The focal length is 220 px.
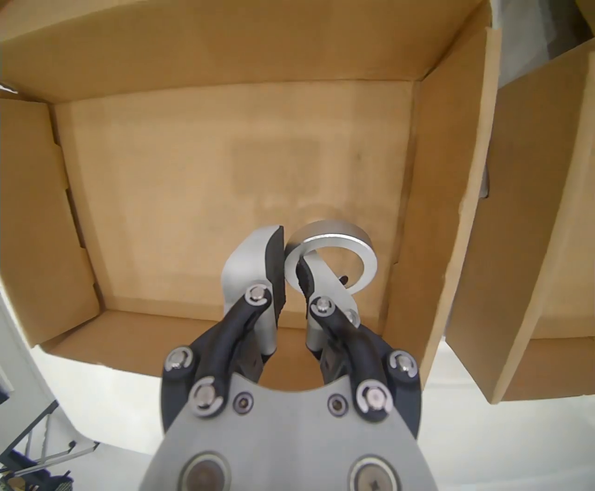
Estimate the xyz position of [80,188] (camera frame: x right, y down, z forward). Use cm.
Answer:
(-19.2, -5.5, 19.2)

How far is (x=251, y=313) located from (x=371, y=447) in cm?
5.5

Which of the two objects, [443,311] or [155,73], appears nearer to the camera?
[443,311]

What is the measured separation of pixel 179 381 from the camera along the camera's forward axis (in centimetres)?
6.4

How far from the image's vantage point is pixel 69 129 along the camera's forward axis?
177 millimetres

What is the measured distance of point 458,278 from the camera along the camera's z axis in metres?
0.115

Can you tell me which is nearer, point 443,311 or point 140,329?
point 443,311

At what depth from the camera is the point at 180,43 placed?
121mm

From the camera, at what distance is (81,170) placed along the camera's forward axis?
0.614 ft

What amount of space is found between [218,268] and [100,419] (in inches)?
14.51

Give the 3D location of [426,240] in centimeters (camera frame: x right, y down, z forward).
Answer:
(8.3, -0.5, 13.3)

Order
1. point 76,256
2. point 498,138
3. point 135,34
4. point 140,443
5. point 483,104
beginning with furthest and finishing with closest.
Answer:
1. point 140,443
2. point 76,256
3. point 498,138
4. point 135,34
5. point 483,104

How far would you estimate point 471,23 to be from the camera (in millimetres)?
89

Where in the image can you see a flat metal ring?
(332, 261)

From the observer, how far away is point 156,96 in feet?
0.540

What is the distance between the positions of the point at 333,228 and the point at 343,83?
10.7 cm

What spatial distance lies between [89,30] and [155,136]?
73mm

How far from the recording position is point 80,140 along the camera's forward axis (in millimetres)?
179
